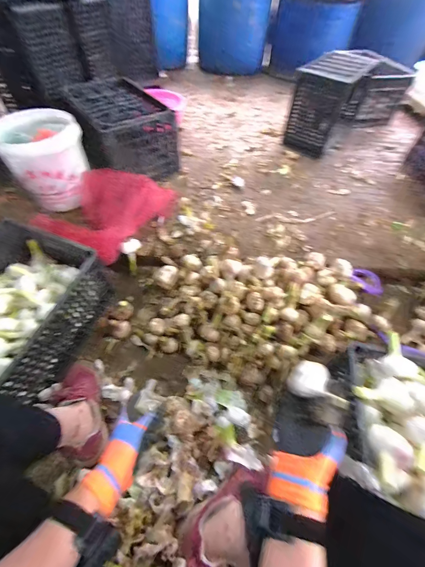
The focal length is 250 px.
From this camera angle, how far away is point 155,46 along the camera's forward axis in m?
1.390

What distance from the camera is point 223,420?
2.188 ft

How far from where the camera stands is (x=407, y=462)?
0.433 meters

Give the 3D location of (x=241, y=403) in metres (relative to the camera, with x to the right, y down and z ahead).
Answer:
(0.084, 0.345, 0.715)

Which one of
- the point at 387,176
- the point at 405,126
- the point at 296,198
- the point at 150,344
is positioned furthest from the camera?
the point at 405,126

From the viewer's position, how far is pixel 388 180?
45.77 inches

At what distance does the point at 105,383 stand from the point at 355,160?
1.429 m

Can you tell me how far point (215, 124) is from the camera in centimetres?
135.5

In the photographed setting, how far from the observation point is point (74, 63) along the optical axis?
40.03 inches

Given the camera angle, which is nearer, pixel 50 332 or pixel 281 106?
pixel 50 332

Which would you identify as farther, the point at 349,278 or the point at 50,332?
the point at 349,278

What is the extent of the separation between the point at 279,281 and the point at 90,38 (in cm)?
130.6

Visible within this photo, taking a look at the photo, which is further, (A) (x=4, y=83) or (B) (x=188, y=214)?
(A) (x=4, y=83)

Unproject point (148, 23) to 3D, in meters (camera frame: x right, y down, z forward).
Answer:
(-0.334, -1.362, 1.302)

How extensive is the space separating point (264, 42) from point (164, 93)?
1.248m

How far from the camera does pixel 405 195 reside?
3.730 feet

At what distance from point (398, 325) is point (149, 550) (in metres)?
0.918

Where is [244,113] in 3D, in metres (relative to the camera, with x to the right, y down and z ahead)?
(0.197, -1.059, 1.547)

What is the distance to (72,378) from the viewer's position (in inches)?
27.48

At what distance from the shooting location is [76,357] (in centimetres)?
74.1

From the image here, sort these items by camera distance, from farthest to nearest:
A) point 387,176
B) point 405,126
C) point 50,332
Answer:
point 405,126 > point 387,176 > point 50,332

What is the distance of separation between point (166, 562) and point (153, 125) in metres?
1.181

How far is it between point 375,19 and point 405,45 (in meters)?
0.303
